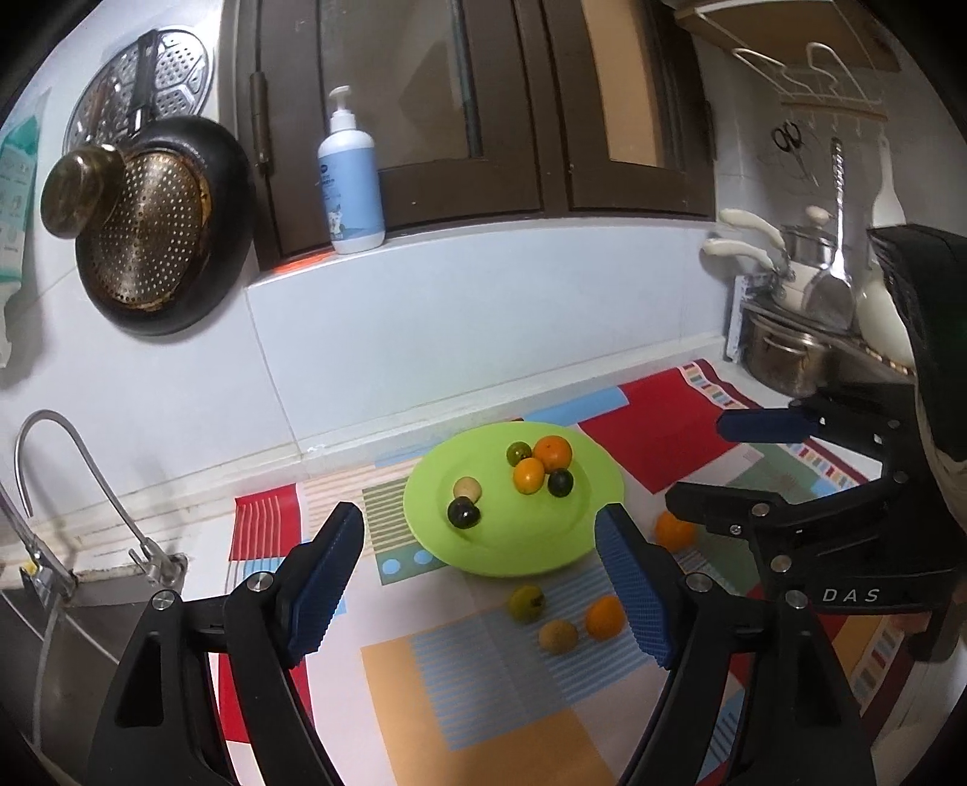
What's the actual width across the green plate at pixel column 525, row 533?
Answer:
21.5 cm
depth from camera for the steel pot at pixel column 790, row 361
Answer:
43.1 cm
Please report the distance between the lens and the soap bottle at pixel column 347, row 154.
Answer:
28.0 cm
